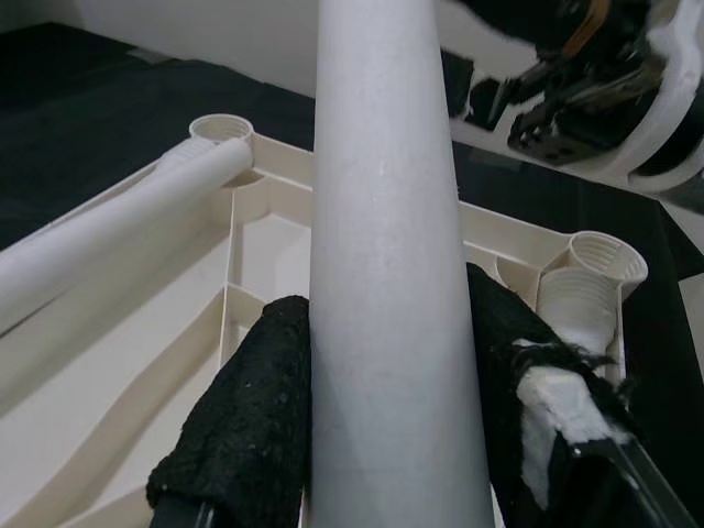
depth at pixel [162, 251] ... 279 mm
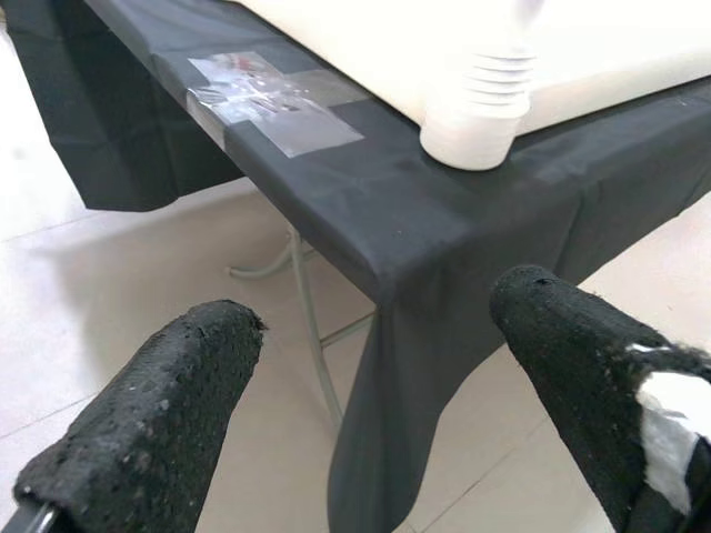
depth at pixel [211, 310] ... 88 mm
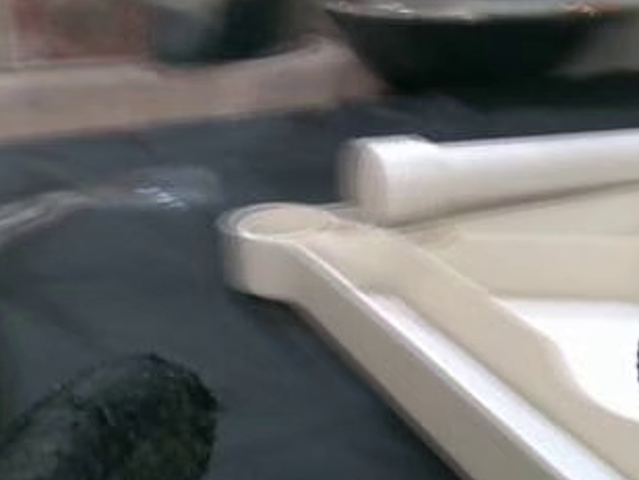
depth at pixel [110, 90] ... 1104 mm
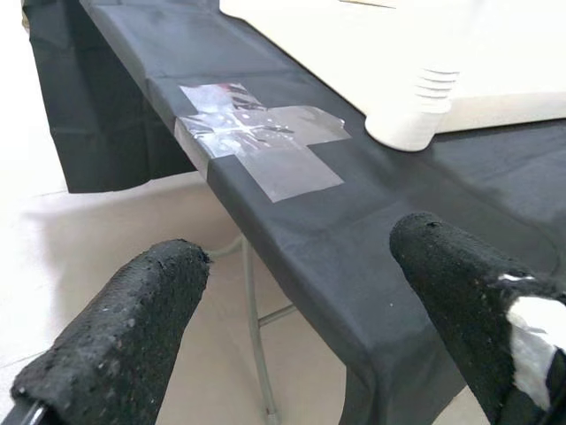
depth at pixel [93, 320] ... 62 mm
